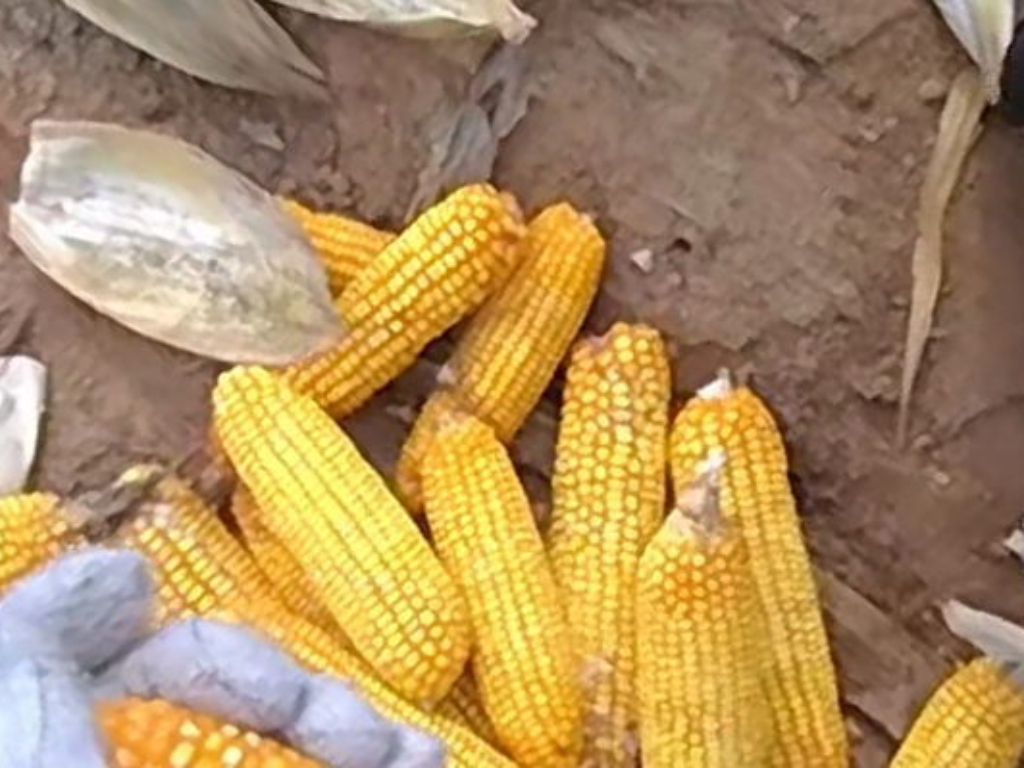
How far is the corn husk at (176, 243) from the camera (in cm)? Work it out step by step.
Edge pixels: (19, 173), (339, 320)
Actual size ≈ 16.6 cm
Apparent size = √((339 − 19)² + (320 − 173)²) = 352 px
Focal length ≈ 1390 px
Depth = focal length × actual size ÷ apparent size = 1390 × 16.6 ÷ 352 = 65.6 cm
